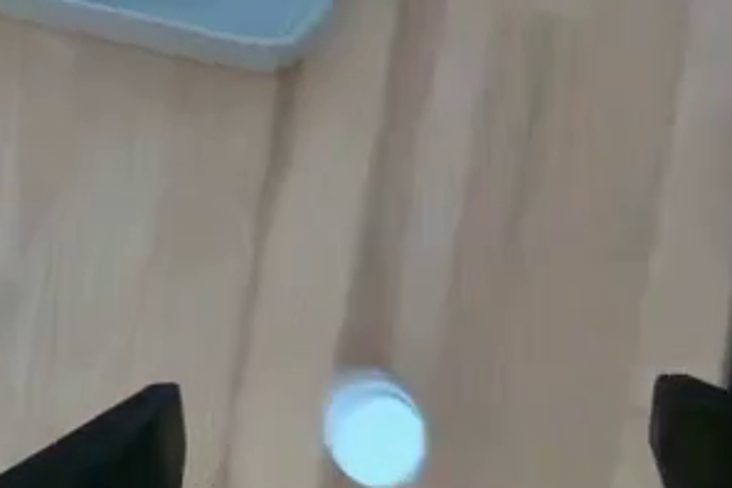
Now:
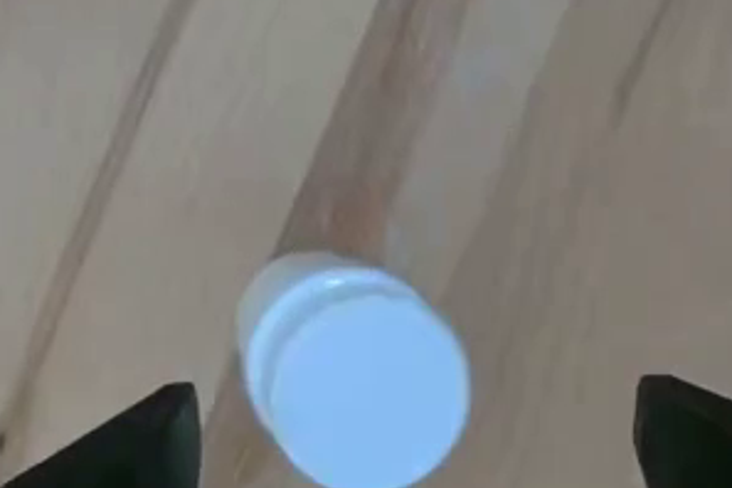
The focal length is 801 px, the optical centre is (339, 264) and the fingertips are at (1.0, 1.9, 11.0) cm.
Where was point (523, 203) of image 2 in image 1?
[465, 307]
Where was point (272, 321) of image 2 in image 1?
[333, 407]
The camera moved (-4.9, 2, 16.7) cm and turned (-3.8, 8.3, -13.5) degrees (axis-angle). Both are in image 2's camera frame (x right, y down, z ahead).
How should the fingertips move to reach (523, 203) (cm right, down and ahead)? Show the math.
Match in image 1: (465, 307)
Lens distortion: small
Corrected for the turn = (465, 307) rotated by (3.8, -8.3, 13.5) degrees = (342, 268)
Shift in x = 342 - 523 = -181 px
Pixels from centre = 342 - 339 = 3 px
Depth = (focal length * move right - pixels from centre * move ahead) / shift = (801 * (-4.9) - 3 * 16.7) / (-181) = (-3924.9 - 50.1) / (-181) = -3975 / (-181) = 22.0 cm
Right of the camera = (x - centre x) * depth / focal length = (523 - 339) * 22.0 / 801 = 5.1 cm
Down from the camera = (y - centre y) * depth / focal length = (203 - 264) * 22.0 / 801 = -1.7 cm
Offset = (right, down, depth) - fingertips = (5.1, -1.7, 22.0) - (1.0, 1.9, 11.0) = (4.1, -3.6, 11.0) cm
Is that point where the fingertips would close? no
